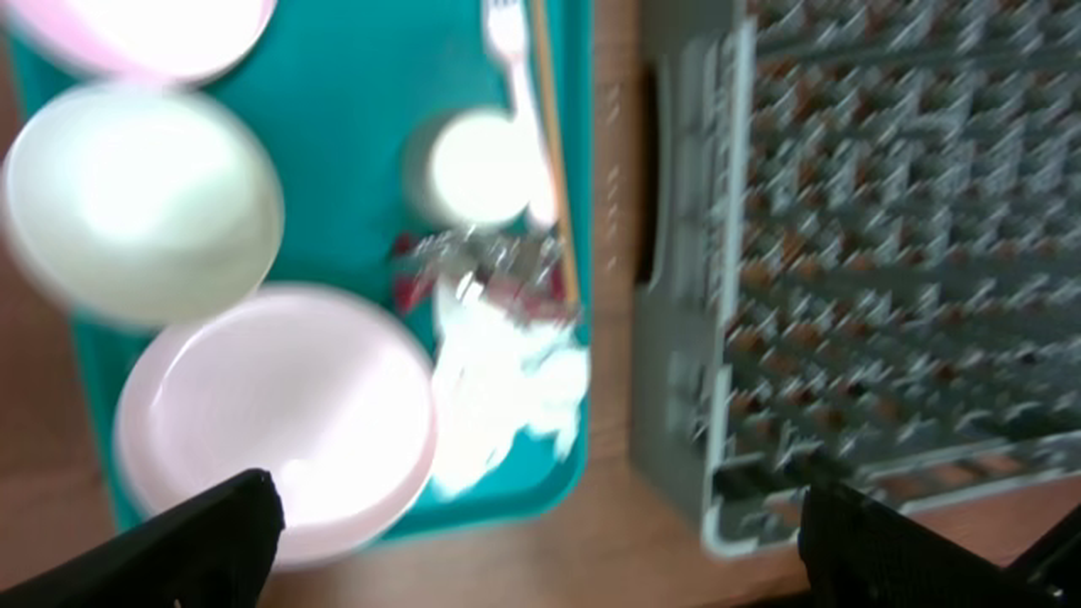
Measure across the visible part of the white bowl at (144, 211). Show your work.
True size: about 11.8 cm
Edges: (143, 88), (143, 325)
Size in the image = 325 - 88 = 237 px
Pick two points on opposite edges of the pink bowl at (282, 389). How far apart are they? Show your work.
True size: about 18.6 cm
Edges: (139, 360), (428, 477)
Size in the image = sqrt((428 - 139)^2 + (477 - 360)^2) = 312 px
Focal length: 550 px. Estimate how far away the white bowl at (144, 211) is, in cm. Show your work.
Depth = focal length * true size / size in the image = 550 * 11.8 / 237 = 27.4 cm
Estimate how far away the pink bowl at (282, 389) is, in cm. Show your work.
Depth = focal length * true size / size in the image = 550 * 18.6 / 312 = 32.8 cm
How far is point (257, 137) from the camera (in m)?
0.31
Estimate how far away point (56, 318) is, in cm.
31.0
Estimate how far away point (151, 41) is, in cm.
27.7
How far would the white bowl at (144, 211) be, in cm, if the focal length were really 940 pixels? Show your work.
Depth = focal length * true size / size in the image = 940 * 11.8 / 237 = 46.8 cm
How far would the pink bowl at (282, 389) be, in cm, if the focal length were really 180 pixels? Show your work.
Depth = focal length * true size / size in the image = 180 * 18.6 / 312 = 10.7 cm
